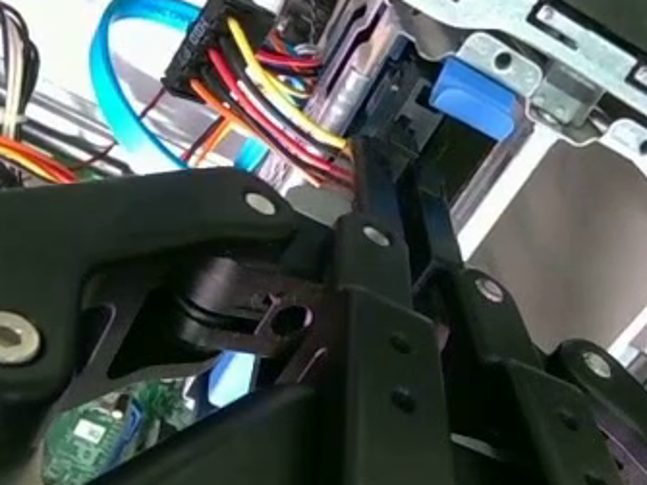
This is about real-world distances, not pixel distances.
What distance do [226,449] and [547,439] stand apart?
3.8 cm

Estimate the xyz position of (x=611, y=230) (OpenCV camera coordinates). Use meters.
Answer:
(0.085, -0.003, 0.225)

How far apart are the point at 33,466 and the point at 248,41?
0.106 meters

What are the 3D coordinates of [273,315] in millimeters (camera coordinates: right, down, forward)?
(-7, 11, 114)

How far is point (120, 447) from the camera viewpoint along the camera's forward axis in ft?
1.241

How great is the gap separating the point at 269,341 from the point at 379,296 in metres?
0.020

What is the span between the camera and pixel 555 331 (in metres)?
0.235

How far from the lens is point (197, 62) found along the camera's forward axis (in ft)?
0.521

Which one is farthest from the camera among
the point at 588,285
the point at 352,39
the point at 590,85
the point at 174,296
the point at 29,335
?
the point at 588,285

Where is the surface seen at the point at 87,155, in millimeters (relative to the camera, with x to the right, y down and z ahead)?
(-99, -37, 323)

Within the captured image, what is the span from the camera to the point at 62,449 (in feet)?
1.261

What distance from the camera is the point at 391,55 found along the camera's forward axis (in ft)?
0.527

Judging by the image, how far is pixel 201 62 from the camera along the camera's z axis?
159 mm

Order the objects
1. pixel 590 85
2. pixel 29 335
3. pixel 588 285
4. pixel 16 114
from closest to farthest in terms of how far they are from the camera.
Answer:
1. pixel 29 335
2. pixel 590 85
3. pixel 588 285
4. pixel 16 114

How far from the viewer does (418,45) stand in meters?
0.153

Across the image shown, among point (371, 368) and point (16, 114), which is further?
point (16, 114)

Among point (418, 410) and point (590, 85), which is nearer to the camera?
point (418, 410)

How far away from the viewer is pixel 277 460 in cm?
7.7

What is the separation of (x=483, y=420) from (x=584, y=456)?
17 mm

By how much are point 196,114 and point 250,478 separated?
0.258 metres

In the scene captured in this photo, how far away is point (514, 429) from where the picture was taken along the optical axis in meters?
0.094

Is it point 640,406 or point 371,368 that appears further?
point 640,406
